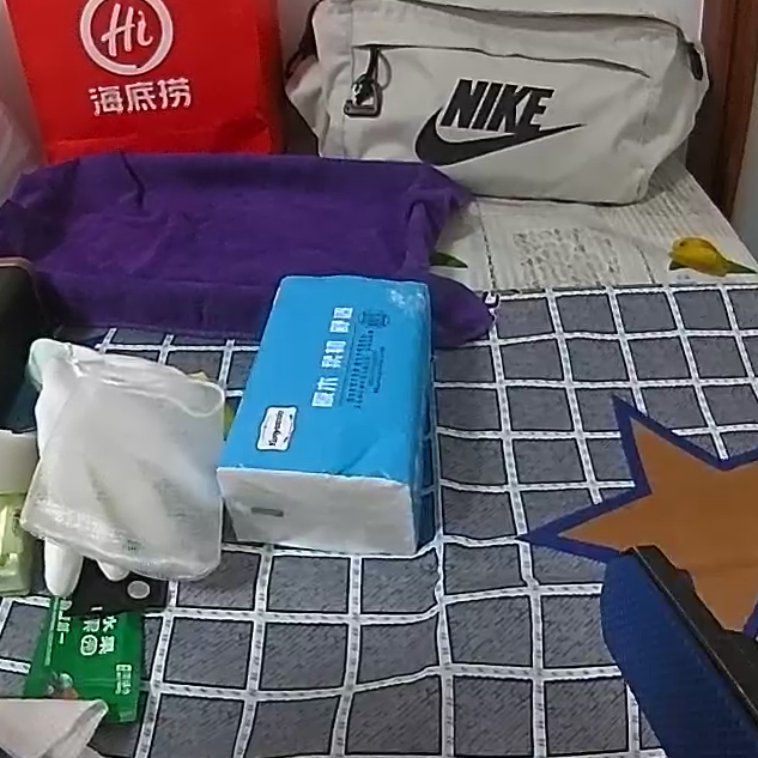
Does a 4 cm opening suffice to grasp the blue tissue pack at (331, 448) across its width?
no
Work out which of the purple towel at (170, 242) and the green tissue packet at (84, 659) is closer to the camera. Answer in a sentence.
In the depth comparison of the purple towel at (170, 242) and the green tissue packet at (84, 659), the closer one is the green tissue packet.
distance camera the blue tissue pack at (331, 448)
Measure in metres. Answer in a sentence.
Relative to the camera, the blue tissue pack at (331, 448) sits at a depth of 0.325 m.
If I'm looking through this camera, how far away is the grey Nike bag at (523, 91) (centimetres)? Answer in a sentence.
The z-distance from the camera to the grey Nike bag at (523, 91) is 56.8 cm.
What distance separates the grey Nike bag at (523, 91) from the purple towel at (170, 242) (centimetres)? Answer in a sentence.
The vector from the grey Nike bag at (523, 91) to the purple towel at (170, 242) has a length of 31.7 cm.
